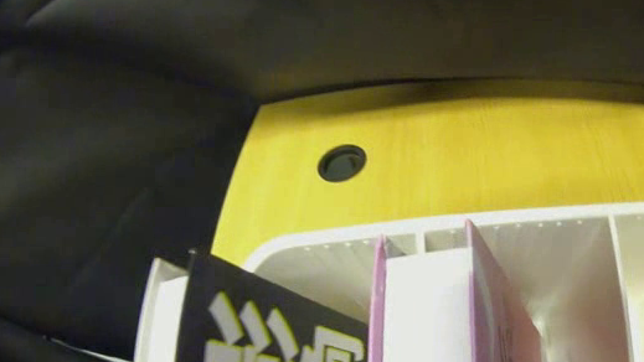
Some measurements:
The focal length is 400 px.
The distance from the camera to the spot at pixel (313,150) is 17 inches.
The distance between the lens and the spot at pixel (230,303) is 5 inches.
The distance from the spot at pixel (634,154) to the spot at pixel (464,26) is 9 inches.
